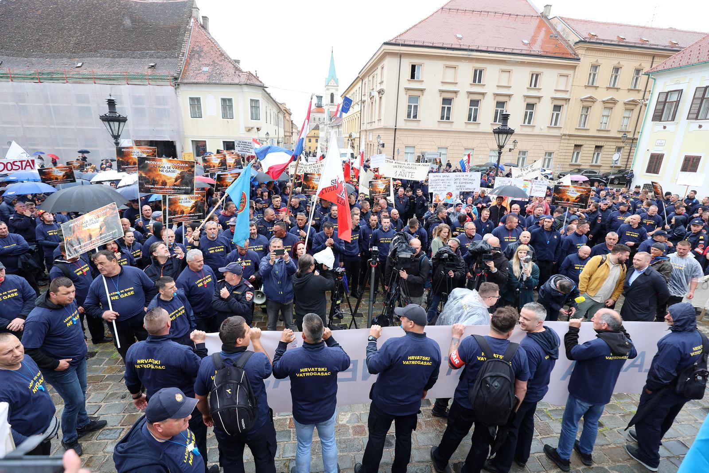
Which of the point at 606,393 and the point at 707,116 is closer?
the point at 606,393

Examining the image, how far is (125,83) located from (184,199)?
1044 inches

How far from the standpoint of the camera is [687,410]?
4840mm

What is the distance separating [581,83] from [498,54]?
8.77m

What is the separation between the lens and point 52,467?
1.21 meters

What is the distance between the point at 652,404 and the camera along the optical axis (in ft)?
12.2

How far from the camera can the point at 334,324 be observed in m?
6.73

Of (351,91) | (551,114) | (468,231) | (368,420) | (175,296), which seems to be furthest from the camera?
(351,91)

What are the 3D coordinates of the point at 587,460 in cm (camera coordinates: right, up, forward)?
(264, -254, 394)

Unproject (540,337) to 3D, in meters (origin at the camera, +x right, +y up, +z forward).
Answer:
(1.87, -1.02, 3.49)

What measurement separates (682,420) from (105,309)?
7958 mm

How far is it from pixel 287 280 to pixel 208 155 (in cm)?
920

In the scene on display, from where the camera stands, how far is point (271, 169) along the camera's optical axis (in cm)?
1054

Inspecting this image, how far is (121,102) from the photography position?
85.3 ft

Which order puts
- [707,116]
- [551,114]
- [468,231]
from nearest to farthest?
[468,231]
[707,116]
[551,114]

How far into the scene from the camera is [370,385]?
4.53 m

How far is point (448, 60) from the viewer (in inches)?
1271

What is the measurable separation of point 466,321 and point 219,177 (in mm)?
8150

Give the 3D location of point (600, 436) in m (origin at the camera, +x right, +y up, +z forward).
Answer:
(3.08, -2.51, 4.35)

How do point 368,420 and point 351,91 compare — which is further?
point 351,91

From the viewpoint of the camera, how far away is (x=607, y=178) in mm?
30641

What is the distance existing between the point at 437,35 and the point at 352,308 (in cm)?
3336
